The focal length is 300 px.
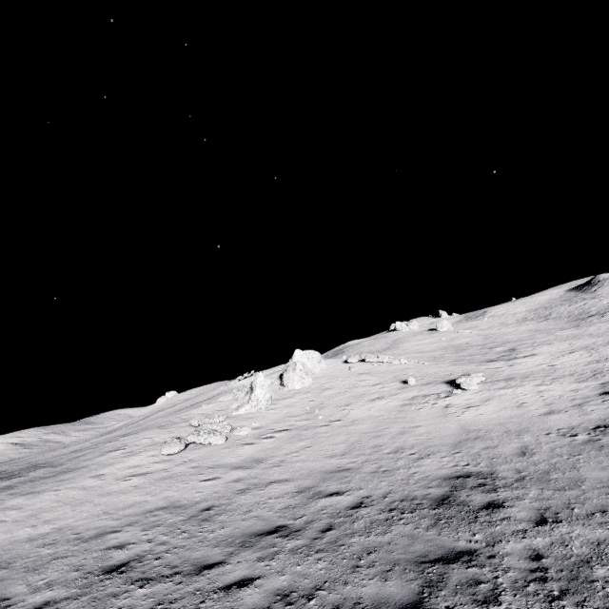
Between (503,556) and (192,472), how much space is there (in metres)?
11.2

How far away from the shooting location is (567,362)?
22266 mm

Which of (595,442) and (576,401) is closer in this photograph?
(595,442)

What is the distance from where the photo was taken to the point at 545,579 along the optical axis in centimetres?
475

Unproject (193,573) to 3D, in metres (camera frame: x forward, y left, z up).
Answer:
(6.27, 2.28, -5.53)

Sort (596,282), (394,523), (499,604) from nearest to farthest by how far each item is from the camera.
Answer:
(499,604) < (394,523) < (596,282)

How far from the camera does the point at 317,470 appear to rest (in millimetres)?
11430

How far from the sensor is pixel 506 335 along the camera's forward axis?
45.3 metres

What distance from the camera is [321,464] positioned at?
39.0ft

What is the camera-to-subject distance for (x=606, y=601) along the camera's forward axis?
4145 millimetres

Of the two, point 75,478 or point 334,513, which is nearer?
point 334,513

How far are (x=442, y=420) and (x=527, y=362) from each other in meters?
15.2

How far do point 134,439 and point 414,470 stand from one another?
54.6 feet

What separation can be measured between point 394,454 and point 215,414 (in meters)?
13.4

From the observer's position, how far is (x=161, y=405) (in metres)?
70.6

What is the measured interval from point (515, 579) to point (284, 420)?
48.8 feet

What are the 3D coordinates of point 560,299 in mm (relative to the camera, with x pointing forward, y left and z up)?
(76812, -64691, 1320)

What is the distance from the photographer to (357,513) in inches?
311

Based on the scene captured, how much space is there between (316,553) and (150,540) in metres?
4.54

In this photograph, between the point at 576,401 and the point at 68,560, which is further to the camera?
the point at 576,401

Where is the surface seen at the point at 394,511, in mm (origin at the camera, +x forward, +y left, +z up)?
(7691, -2271, -5228)

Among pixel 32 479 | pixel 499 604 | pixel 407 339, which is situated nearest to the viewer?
pixel 499 604

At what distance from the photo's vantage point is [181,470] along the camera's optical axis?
13031mm
